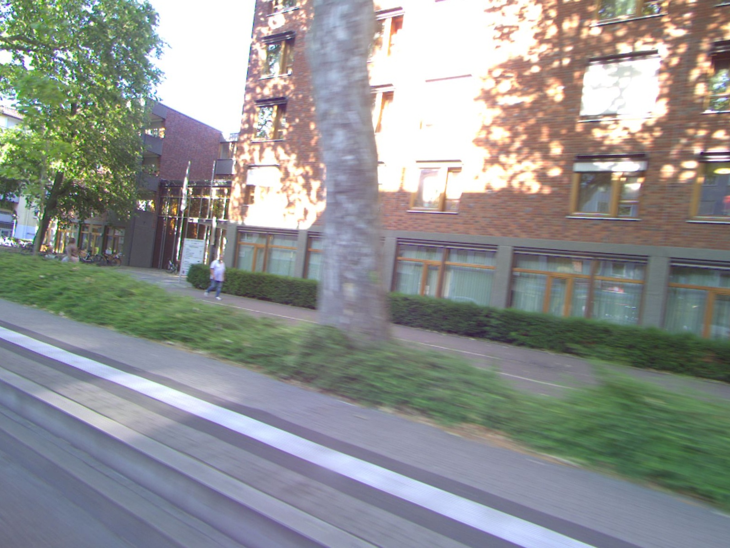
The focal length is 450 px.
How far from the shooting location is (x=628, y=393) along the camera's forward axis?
3788 mm

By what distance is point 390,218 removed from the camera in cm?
1797

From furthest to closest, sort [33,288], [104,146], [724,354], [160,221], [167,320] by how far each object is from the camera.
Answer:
[160,221]
[104,146]
[724,354]
[33,288]
[167,320]

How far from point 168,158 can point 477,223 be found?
32.2 m

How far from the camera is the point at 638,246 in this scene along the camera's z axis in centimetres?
1358

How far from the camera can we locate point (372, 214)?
538 centimetres

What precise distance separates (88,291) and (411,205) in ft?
39.6

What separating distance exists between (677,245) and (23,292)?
16.3 meters

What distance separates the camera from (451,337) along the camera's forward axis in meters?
13.9

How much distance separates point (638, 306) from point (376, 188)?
1195cm

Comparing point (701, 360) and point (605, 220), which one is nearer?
point (701, 360)

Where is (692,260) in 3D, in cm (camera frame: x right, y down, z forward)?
(939, -37, 1293)

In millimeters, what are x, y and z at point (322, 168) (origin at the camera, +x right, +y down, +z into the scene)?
(-529, -1265, 5674)

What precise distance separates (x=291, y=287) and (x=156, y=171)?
27.2 metres

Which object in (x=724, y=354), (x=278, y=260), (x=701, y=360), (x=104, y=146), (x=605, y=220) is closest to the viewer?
(x=724, y=354)

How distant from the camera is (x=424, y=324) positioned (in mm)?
14913

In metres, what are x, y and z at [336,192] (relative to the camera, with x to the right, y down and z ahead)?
(-0.35, -0.94, 5.44)

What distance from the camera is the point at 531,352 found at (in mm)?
12685

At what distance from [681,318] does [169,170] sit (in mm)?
38381

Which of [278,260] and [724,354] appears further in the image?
[278,260]

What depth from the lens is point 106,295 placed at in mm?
7574

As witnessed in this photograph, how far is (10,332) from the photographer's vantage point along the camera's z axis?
5592mm

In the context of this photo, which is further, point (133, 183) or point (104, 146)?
point (133, 183)
